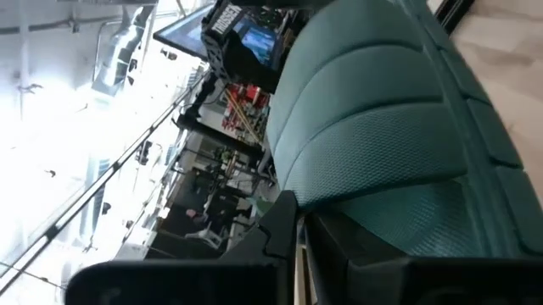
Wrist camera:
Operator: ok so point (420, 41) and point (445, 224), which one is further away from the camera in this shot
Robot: point (420, 41)
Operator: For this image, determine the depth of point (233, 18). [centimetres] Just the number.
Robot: 47.4
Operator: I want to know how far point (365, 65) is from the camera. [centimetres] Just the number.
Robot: 9.8
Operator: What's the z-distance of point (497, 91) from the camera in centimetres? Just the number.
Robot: 39.1
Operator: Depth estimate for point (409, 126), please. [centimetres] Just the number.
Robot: 8.5
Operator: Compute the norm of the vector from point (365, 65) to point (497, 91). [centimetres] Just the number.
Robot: 41.6
